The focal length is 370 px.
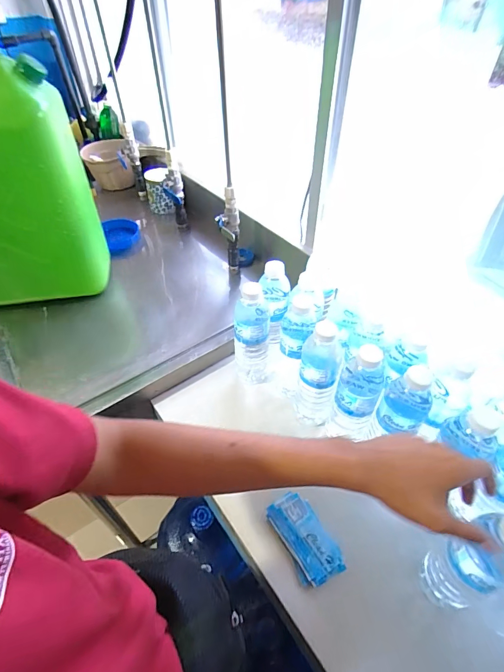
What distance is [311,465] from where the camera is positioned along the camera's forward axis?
1.092ft

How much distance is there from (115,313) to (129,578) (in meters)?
0.558

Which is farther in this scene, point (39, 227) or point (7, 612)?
point (39, 227)

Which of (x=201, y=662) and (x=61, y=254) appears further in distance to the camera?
(x=61, y=254)

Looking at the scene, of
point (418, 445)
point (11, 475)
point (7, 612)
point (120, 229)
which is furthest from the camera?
point (120, 229)

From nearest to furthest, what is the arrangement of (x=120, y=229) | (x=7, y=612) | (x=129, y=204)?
(x=7, y=612)
(x=120, y=229)
(x=129, y=204)

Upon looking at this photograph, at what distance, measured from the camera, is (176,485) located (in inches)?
13.69

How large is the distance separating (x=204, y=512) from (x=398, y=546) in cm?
50.6

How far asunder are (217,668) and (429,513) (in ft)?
0.880

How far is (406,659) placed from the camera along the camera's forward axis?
1.379ft

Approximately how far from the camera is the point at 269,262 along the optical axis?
613 millimetres

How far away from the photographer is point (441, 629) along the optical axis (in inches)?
17.08

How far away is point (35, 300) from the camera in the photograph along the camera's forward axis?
0.782m

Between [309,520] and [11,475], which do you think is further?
[309,520]

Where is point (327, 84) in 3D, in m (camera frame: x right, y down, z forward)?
(0.123, -0.408, 0.597)

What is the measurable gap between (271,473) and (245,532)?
226 millimetres

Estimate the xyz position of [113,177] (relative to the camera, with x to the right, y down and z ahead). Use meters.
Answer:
(-0.424, -0.485, 1.131)

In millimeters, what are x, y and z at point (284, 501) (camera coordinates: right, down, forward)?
(47, 238, 529)

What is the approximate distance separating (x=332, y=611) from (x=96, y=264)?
0.700m

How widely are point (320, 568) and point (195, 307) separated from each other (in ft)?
1.758

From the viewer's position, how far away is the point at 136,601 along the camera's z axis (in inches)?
13.78

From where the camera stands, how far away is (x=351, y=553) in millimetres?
495

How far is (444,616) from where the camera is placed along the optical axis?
1.450 feet
